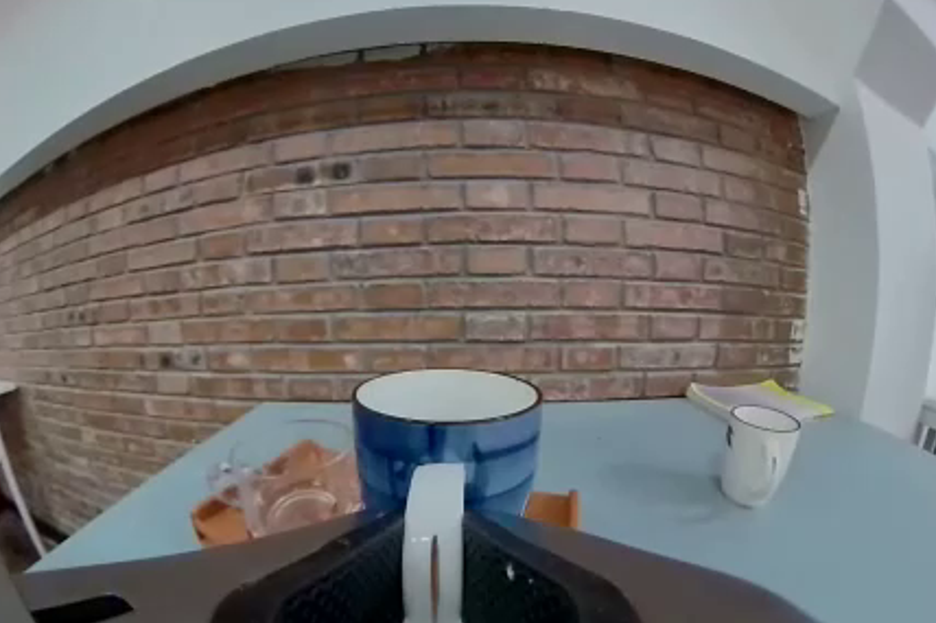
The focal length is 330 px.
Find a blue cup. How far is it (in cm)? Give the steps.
Position in the image: (499, 436)
Endpoints: (354, 439), (536, 442)
Size in pixels = √((536 - 354)² + (442 - 439)²) = 182 px
Physical size ≈ 6.7 cm
Depth = focal length · physical size / size in pixels = 330 · 6.7 / 182 = 12.1 cm
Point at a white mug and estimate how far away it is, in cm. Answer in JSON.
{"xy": [431, 560], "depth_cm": 9.2}
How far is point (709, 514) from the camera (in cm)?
25.9
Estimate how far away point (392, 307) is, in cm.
58.8
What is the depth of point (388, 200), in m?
0.553
